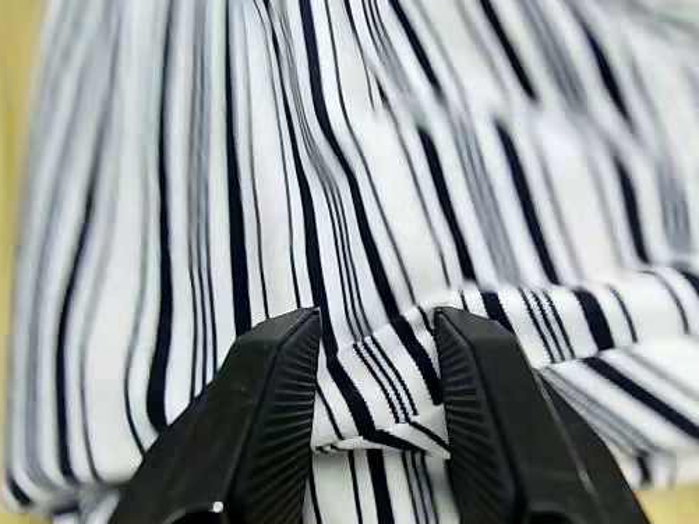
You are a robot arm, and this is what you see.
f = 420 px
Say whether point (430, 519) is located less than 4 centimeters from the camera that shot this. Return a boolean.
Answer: False
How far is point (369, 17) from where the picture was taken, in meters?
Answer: ~0.156 meters.
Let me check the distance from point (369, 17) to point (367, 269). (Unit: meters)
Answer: ~0.096 meters.
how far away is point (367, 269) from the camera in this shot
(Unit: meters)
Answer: ~0.118 meters.
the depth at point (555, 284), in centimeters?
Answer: ~10.6 centimeters.
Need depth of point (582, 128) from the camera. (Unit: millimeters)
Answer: ~124 millimeters.
